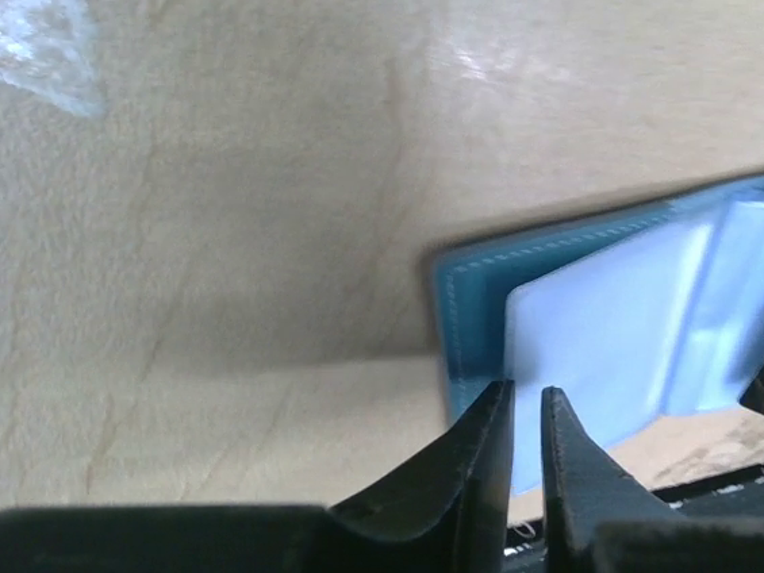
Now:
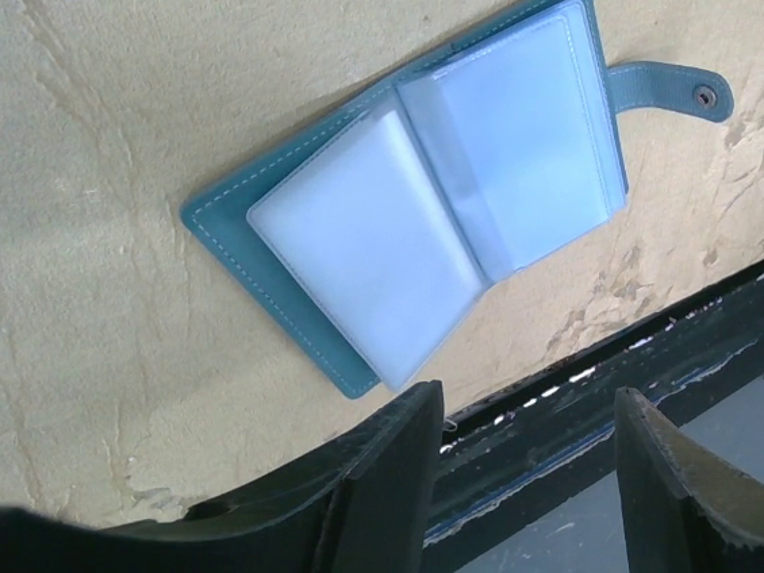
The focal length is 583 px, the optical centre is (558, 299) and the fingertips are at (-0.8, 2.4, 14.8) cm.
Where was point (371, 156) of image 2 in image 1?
[661, 260]
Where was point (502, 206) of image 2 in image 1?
[730, 348]
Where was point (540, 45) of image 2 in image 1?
out of view
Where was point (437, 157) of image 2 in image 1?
[713, 282]
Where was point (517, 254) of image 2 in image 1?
[708, 396]
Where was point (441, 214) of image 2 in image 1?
[673, 337]
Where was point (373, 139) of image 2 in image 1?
[675, 245]
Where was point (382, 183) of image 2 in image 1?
[650, 289]
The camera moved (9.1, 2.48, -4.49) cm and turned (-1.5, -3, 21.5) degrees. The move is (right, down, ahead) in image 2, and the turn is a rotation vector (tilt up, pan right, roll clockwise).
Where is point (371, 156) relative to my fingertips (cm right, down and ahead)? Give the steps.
Match in image 1: (661, 260)
Lens distortion: small
With the camera's turn undone = (661, 260) rotated by (1.5, 3, -21.5) degrees = (668, 203)
Shift in x = 668 - 371 = 297 px
Pixels from centre = 668 - 558 = 110 px
Depth = (focal length · move right - pixels from centre · move ahead) / shift = (583 · 9.1 - 110 · (-4.49)) / 297 = (5305.3 - (-493.9)) / 297 = 5799.2 / 297 = 19.5 cm
Right of the camera = (x - centre x) · depth / focal length = (371 - 558) · 19.5 / 583 = -6.3 cm
Down from the camera = (y - centre y) · depth / focal length = (156 - 299) · 19.5 / 583 = -4.8 cm
From the fingertips = (right, down, depth) - fingertips = (-6.3, -4.8, 19.5) - (-0.8, 2.4, 14.8) = (-5.5, -7.2, 4.7) cm
Between the fingers? no
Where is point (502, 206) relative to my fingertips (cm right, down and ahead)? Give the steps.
Match in image 1: (730, 348)
Lens distortion: small
With the camera's turn undone = (730, 348) rotated by (1.5, 3, -21.5) degrees = (766, 260)
Shift in x = 766 - 502 = 264 px
Pixels from centre = 766 - 558 = 208 px
Depth = (focal length · move right - pixels from centre · move ahead) / shift = (583 · 9.1 - 208 · (-4.49)) / 264 = (5305.3 - (-933.92)) / 264 = 6239.22 / 264 = 23.6 cm
Right of the camera = (x - centre x) · depth / focal length = (502 - 558) · 23.6 / 583 = -2.3 cm
Down from the camera = (y - centre y) · depth / focal length = (206 - 299) · 23.6 / 583 = -3.8 cm
From the fingertips = (right, down, depth) - fingertips = (-2.3, -3.8, 23.6) - (-0.8, 2.4, 14.8) = (-1.5, -6.2, 8.8) cm
Between the fingers? no
